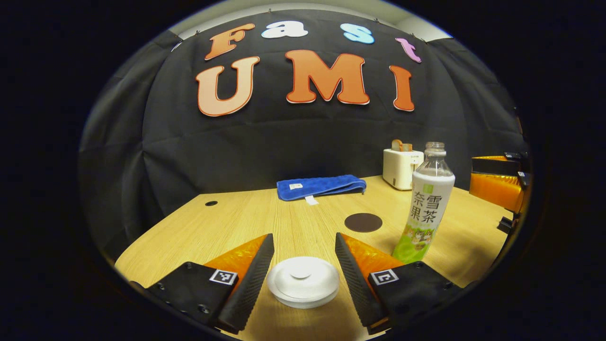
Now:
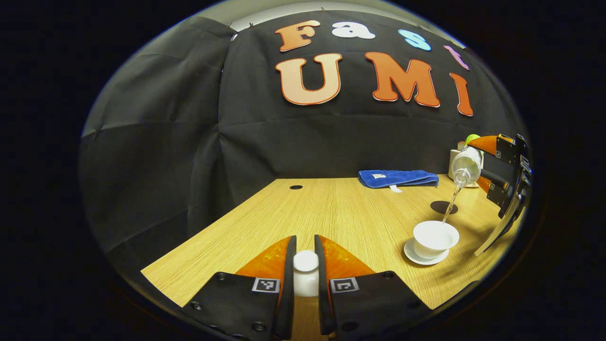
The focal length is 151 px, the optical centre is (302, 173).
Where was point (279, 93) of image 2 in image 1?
[195, 105]
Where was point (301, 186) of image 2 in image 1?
[216, 202]
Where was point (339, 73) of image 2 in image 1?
[253, 78]
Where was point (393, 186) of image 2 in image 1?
[309, 197]
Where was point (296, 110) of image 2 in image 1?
[210, 122]
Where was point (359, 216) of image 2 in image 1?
[252, 237]
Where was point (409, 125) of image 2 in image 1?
[330, 127]
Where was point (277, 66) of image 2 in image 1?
[197, 76]
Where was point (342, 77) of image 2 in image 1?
[255, 82]
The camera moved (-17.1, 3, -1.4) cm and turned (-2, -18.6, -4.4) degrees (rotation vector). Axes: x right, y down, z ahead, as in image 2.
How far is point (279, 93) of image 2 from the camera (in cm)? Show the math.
Same point in image 1: (195, 105)
Lens distortion: too large to triangulate
Estimated depth ≈ 61.0 cm
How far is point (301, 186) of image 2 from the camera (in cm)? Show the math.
Same point in image 1: (216, 202)
Lens distortion: too large to triangulate
Estimated depth ≈ 64.8 cm
